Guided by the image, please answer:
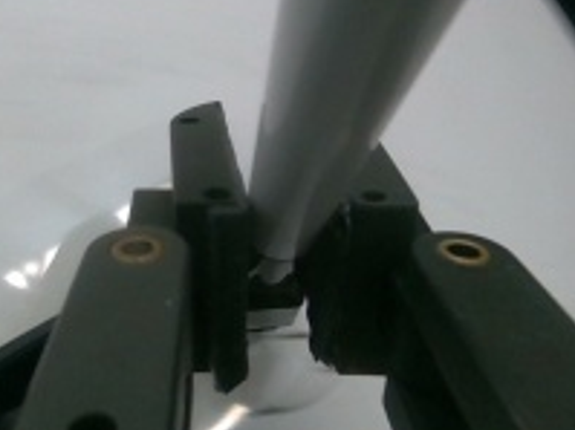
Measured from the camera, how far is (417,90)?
0.178 m

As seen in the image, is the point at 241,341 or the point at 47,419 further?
the point at 241,341

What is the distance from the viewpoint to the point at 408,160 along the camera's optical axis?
16.6 cm

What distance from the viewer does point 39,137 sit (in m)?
0.112

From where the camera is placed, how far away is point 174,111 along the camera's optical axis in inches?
5.16

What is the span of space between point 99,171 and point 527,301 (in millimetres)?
78

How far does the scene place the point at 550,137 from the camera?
0.208 metres

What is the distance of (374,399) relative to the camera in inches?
5.24

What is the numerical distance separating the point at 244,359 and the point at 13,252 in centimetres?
4.4

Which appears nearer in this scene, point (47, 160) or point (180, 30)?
point (47, 160)

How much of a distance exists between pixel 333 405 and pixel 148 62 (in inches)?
3.19

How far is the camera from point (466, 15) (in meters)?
0.207

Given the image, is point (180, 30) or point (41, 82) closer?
point (41, 82)

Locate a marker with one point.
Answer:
(362, 47)

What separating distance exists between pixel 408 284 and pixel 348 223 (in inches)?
0.44

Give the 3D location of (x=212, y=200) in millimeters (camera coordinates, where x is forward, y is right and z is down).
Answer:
(86, -11, -2)

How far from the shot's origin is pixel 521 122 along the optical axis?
20.2 centimetres

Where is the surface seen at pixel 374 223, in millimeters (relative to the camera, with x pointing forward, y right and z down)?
(86, 11, 1)
